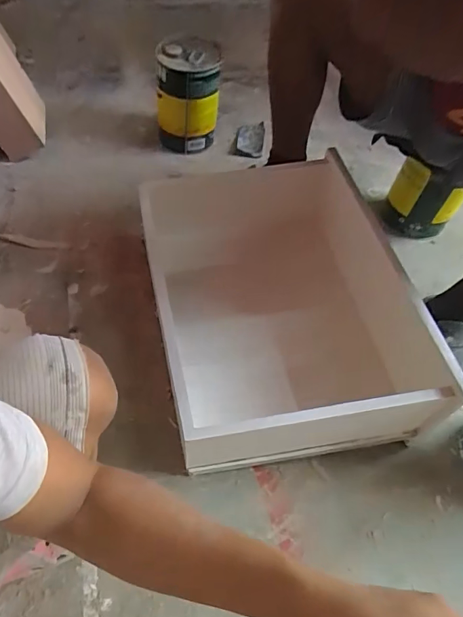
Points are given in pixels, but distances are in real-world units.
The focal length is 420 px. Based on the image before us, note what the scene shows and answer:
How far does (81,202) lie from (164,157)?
1.103 feet

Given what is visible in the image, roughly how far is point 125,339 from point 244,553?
62.4cm

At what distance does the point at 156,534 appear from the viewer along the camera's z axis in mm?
283

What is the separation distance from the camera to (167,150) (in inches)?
51.15

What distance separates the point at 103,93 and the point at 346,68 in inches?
30.44

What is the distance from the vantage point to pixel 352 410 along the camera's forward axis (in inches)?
24.34

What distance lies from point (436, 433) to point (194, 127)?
961 millimetres

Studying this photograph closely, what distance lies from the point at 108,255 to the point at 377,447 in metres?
0.70

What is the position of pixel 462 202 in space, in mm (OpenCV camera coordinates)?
(510, -214, 1102)

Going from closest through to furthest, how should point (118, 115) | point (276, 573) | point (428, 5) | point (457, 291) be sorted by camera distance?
point (276, 573) < point (428, 5) < point (457, 291) < point (118, 115)

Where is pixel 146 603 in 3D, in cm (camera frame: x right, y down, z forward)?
(-12.5, 43.6, 52.9)

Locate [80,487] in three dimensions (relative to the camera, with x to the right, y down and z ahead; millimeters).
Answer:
(-120, 142, 295)

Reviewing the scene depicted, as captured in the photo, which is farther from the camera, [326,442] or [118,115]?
[118,115]

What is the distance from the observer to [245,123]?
1426mm

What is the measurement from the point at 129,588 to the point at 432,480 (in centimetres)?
56.1

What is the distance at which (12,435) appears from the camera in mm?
254

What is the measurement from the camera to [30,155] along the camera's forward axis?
1.15 metres

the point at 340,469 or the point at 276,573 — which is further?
the point at 340,469

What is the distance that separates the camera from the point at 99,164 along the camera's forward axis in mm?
1169

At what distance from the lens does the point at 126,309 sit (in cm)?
88.3

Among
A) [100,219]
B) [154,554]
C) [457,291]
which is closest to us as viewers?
[154,554]

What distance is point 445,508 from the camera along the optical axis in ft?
2.38

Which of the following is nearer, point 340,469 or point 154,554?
point 154,554
